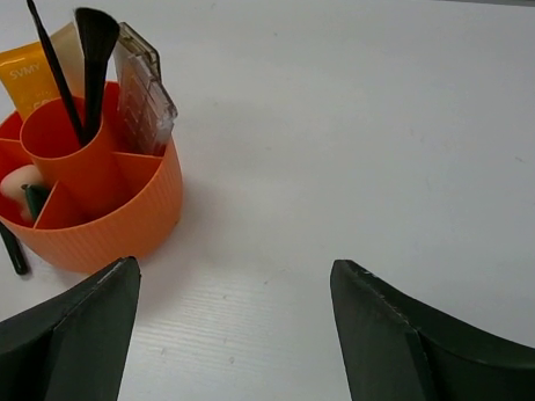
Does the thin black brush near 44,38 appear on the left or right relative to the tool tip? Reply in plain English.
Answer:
Horizontally, the thin black brush near 44,38 is offset from the gripper to the left.
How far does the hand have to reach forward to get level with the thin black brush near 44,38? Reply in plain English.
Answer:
The approach depth from the fingertips to the thin black brush near 44,38 is about 0.214 m.
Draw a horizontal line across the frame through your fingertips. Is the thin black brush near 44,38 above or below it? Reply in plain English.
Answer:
In the frame, the thin black brush near 44,38 is above the fingertips.
